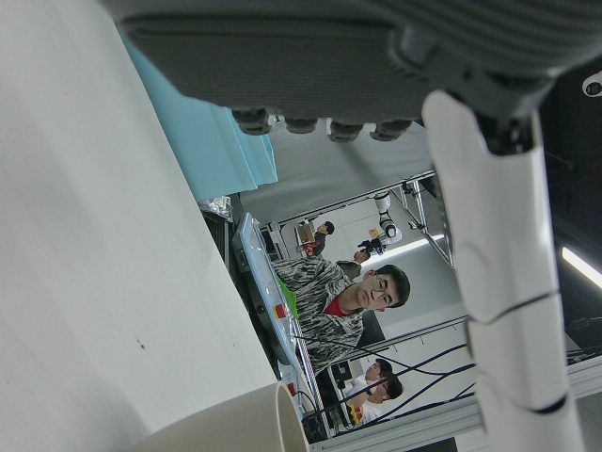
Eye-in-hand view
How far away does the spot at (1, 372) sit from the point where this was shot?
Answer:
Roughly 7.8in from the viewpoint.
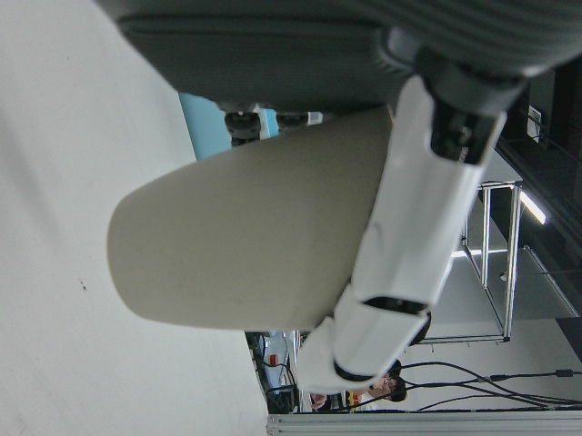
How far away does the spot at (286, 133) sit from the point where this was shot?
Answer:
Roughly 4.9in from the viewpoint.
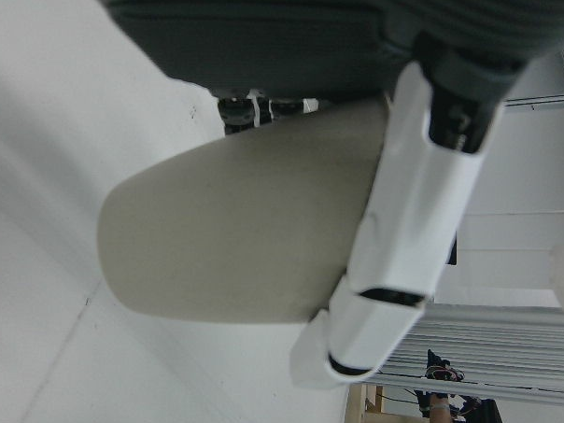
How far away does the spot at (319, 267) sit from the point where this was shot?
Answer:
Roughly 4.3in from the viewpoint.
